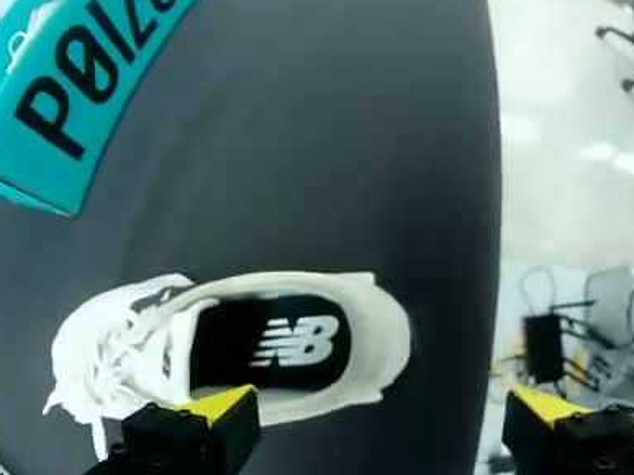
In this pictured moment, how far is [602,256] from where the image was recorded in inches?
35.55

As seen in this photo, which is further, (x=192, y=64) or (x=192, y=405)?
(x=192, y=64)

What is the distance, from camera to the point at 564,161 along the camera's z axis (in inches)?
39.73

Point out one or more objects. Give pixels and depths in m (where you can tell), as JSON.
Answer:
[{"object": "white lace-up sneaker", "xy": [130, 341]}, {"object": "teal cardboard shoebox", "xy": [90, 41]}, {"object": "dark foam insole", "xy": [294, 341], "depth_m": 0.209}]

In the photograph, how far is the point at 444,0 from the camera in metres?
0.323

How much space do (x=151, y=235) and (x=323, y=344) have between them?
185 millimetres

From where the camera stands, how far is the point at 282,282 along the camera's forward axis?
182 mm

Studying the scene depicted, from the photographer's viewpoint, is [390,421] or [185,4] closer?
[390,421]

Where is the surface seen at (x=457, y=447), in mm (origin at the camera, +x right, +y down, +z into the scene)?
(100, 159, 209)

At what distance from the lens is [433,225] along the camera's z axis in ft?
0.837

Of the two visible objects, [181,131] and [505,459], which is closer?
[181,131]

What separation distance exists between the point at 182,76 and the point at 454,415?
41.3 cm

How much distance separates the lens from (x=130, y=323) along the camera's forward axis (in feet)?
0.623

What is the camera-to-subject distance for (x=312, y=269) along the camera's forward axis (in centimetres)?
25.8

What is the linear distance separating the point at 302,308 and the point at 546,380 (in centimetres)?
88.9

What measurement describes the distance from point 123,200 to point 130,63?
16.2cm

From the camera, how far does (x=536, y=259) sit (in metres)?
0.939

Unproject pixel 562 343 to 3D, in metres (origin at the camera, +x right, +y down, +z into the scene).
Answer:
(0.678, 0.294, 0.757)
